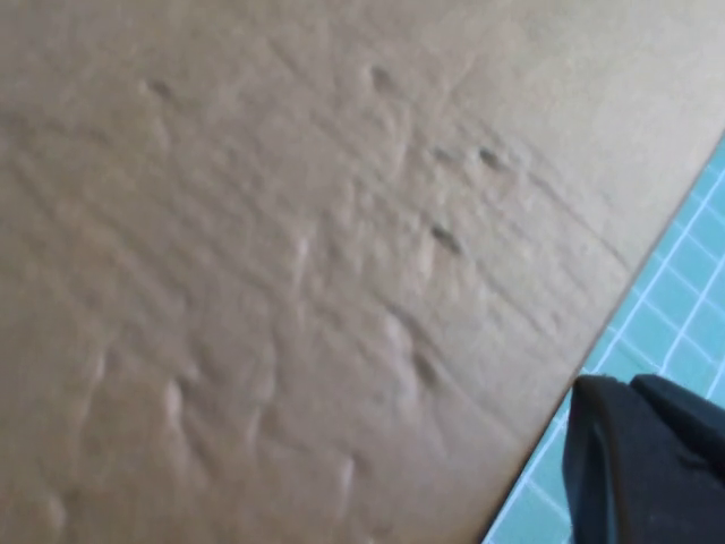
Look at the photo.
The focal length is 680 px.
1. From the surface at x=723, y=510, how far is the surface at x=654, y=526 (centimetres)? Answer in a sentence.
The surface at x=723, y=510 and the surface at x=654, y=526 sit about 1.0 cm from each other.
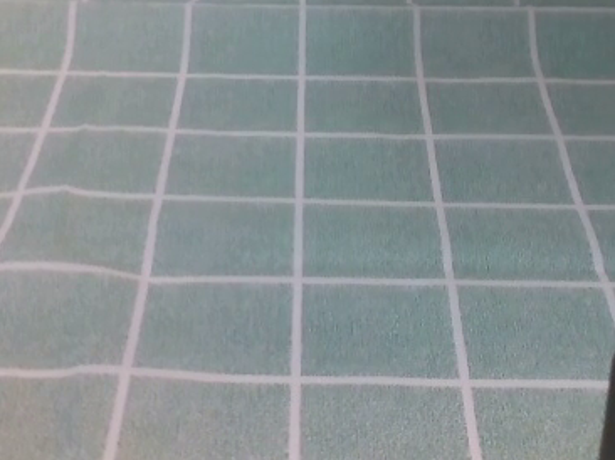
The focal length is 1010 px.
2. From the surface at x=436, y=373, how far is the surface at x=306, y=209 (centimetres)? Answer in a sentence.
The surface at x=436, y=373 and the surface at x=306, y=209 sit about 8.2 cm from each other.
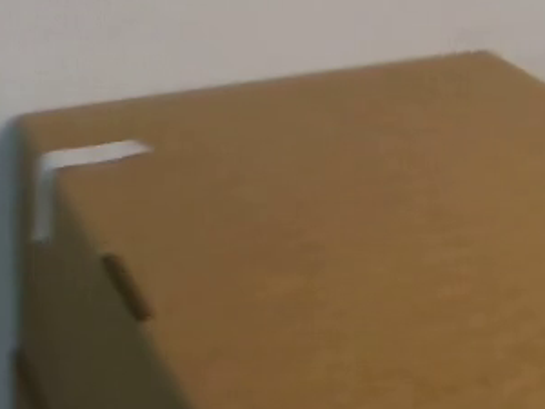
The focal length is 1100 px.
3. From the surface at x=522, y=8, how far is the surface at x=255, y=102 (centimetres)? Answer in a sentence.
The surface at x=522, y=8 and the surface at x=255, y=102 sit about 16.4 cm from each other.
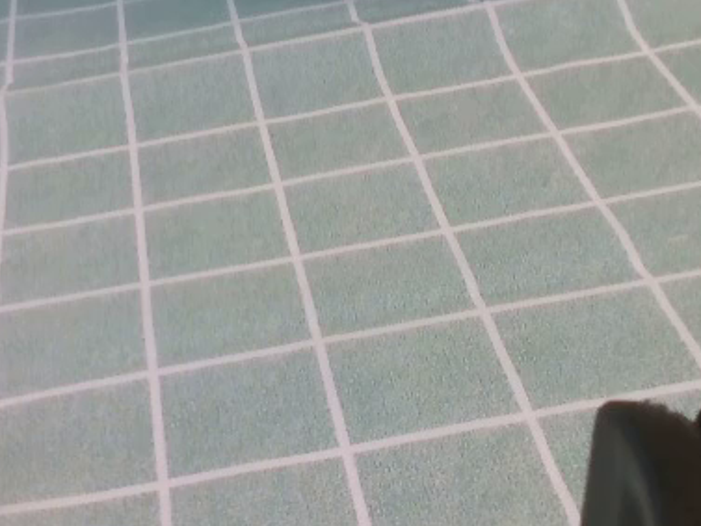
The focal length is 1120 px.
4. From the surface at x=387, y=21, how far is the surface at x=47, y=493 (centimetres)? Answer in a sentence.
The surface at x=387, y=21 and the surface at x=47, y=493 sit about 25.1 cm from each other.
